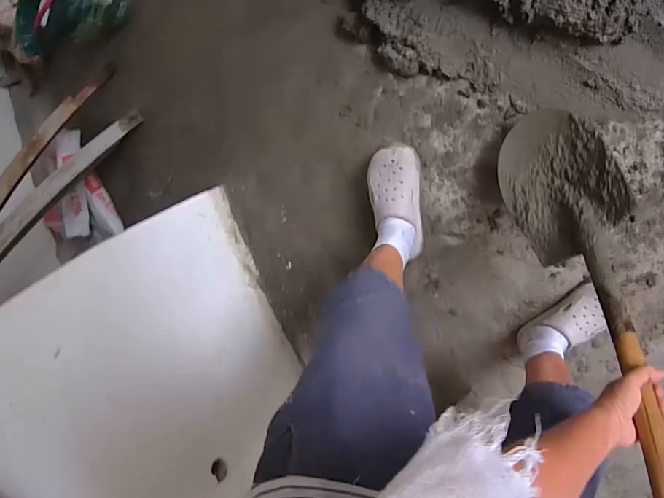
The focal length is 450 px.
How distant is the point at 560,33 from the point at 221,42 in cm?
81.8

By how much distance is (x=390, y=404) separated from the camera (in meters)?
0.513

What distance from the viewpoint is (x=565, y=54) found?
0.700 metres

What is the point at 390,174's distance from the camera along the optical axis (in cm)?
90.0

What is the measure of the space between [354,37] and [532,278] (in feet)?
2.115

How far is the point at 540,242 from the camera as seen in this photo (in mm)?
708

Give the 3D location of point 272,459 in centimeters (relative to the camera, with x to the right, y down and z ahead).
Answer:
(-7.9, 24.1, 48.3)

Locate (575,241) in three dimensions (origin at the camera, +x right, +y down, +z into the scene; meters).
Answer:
(0.384, -0.018, 0.640)

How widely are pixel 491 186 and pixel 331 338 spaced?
0.512 meters

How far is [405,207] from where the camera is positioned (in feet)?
2.968

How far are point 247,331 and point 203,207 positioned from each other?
0.341 m

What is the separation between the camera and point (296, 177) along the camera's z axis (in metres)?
1.129

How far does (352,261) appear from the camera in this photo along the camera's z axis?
1.141m

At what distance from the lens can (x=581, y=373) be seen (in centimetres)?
89.0

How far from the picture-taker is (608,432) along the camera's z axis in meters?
0.385

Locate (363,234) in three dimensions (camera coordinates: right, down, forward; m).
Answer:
(0.077, -0.035, 1.082)

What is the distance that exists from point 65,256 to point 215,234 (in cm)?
118.8

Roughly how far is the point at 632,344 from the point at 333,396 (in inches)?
15.24
